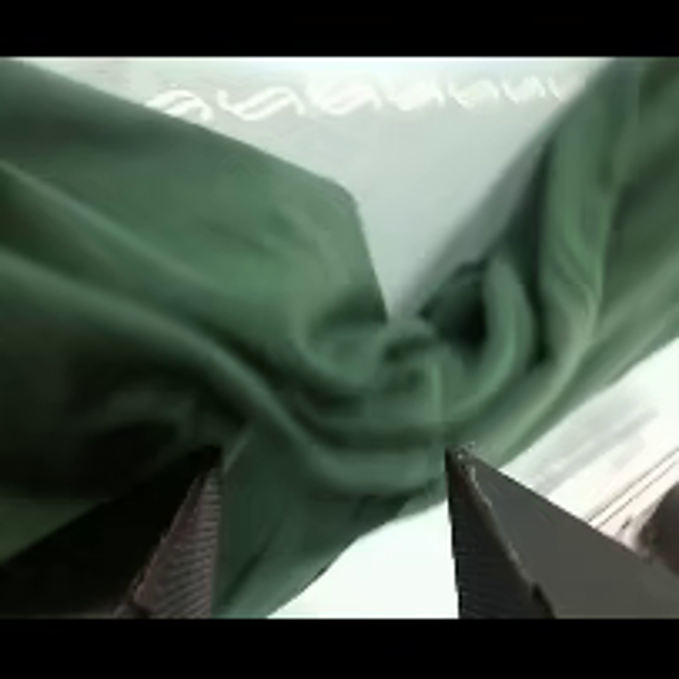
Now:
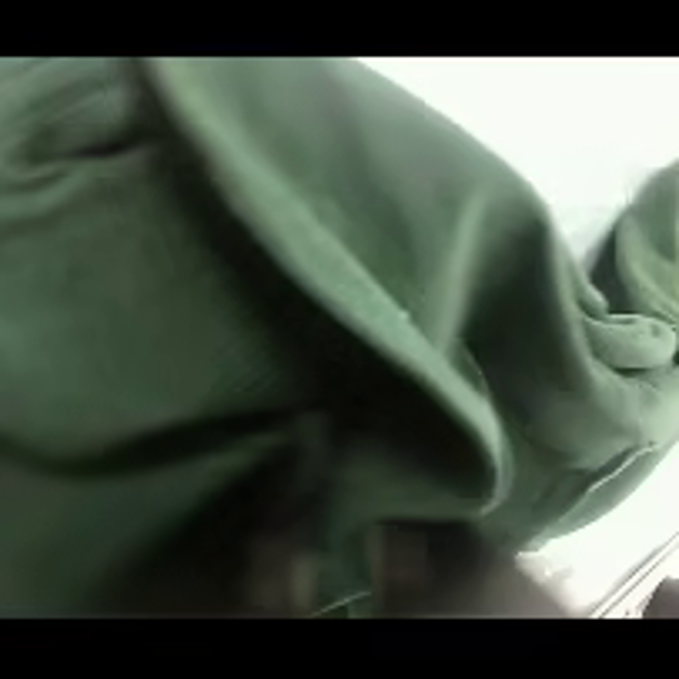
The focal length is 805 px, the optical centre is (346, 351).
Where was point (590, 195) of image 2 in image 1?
[485, 97]
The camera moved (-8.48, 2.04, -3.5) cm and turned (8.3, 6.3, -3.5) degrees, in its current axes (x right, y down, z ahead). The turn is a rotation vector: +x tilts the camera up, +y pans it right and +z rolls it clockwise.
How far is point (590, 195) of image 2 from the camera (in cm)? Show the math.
In image 1: (485, 97)
Lens distortion: small
Without the rotation = (485, 97) rotated by (-8.3, -6.3, 3.5) degrees = (403, 229)
Parallax in x = 403 − 590 = -187 px
Pixels from centre = 403 − 346 = 57 px
Depth = (focal length × move right − pixels from centre × move ahead) ÷ parallax = (805 × (-8.48) − 57 × (-3.5)) ÷ (-187) = (-6826.4 − (-199.5)) ÷ (-187) = -6626.9 ÷ (-187) = 35.4 cm
